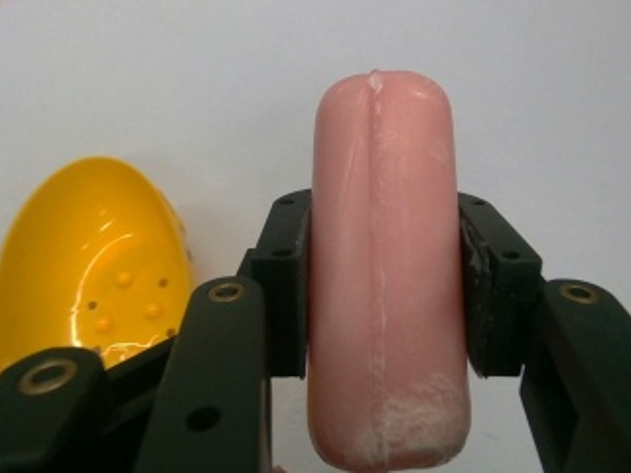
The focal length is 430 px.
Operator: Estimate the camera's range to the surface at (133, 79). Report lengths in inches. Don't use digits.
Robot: Eleven inches.
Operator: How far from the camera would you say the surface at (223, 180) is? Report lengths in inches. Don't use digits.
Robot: Ten inches.
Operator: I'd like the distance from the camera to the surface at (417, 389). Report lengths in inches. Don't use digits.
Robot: Three inches.
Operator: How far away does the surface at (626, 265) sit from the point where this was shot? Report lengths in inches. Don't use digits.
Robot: Nine inches.
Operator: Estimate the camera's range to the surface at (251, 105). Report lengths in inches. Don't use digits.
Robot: Eleven inches.
